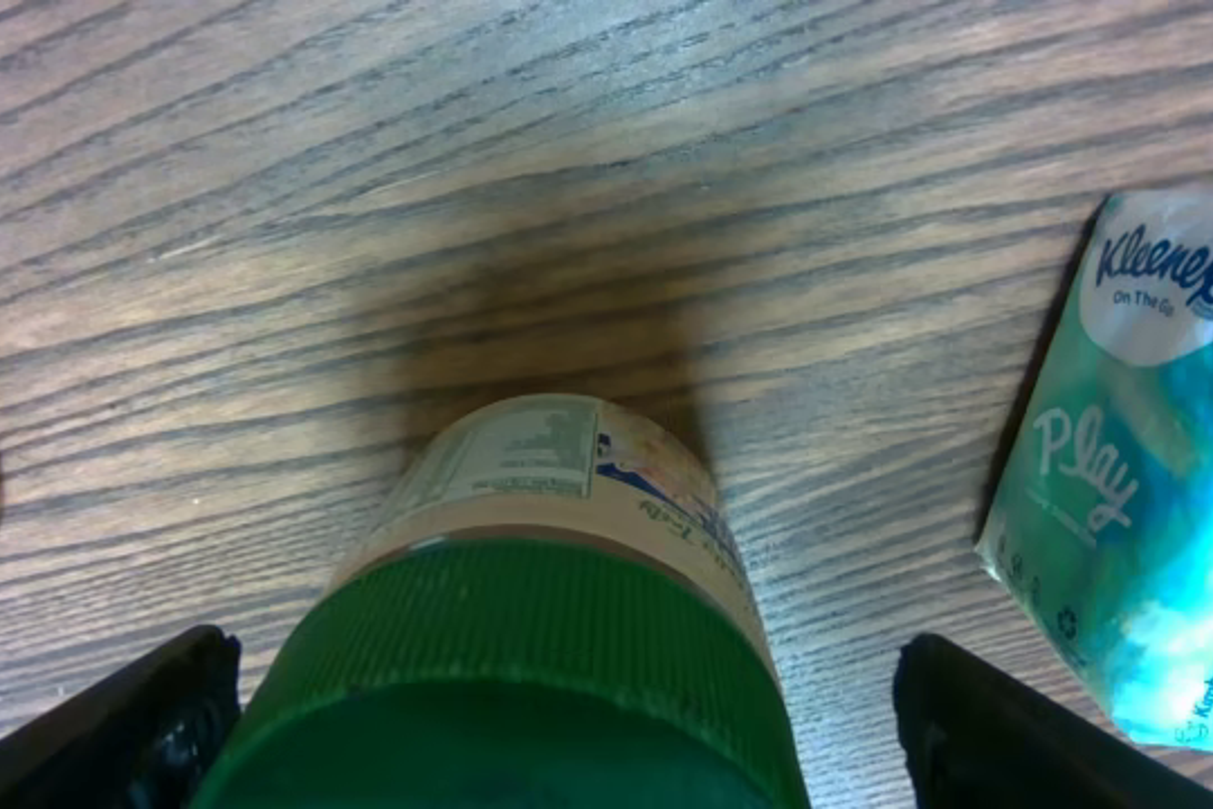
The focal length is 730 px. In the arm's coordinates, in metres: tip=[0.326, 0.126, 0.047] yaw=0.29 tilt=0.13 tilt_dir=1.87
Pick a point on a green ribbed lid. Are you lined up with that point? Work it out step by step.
Green ribbed lid: at (511, 675)
Where the gripper would land: (587, 493)
Error right in the image ≈ -0.006 m
Error up in the image ≈ 0.021 m (measured in the arm's xy plane; from this camera angle, the point appears below the landing spot)
Image right, in the arm's axes = (cos(yaw), sin(yaw)) = (cos(0.29), sin(0.29)) = (0.958, 0.286)
Image up, in the arm's axes = (-sin(yaw), cos(yaw)) = (-0.286, 0.958)
Move = error right * image right + error up * image up = -0.006 * (0.958, 0.286) + 0.021 * (-0.286, 0.958) = (-0.012, 0.018) m
New position = tip + move = (0.326, 0.126) + (-0.012, 0.018) = (0.314, 0.144) m
Length of the move = sqrt((-0.012)^2 + 0.018^2) = 0.022 m
Lined up (within 0.02 m)? 0.022 >= 0.02, so no
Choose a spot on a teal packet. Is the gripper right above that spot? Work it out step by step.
Teal packet: at (1144, 547)
Where the gripper would land: (587, 493)
Error right in the image ≈ 0.079 m
Error up in the image ≈ 0.011 m (measured in the arm's xy plane; from this camera angle, the point appears below the landing spot)
Image right, in the arm's axes = (cos(yaw), sin(yaw)) = (cos(0.29), sin(0.29)) = (0.958, 0.286)
Image up, in the arm's axes = (-sin(yaw), cos(yaw)) = (-0.286, 0.958)
Move = error right * image right + error up * image up = 0.079 * (0.958, 0.286) + 0.011 * (-0.286, 0.958) = (0.073, 0.033) m
New position = tip + move = (0.326, 0.126) + (0.073, 0.033) = (0.399, 0.159) m
Length of the move = sqrt(0.073^2 + 0.033^2) = 0.080 m
Lined up (within 0.02 m)? 0.080 >= 0.02, so no
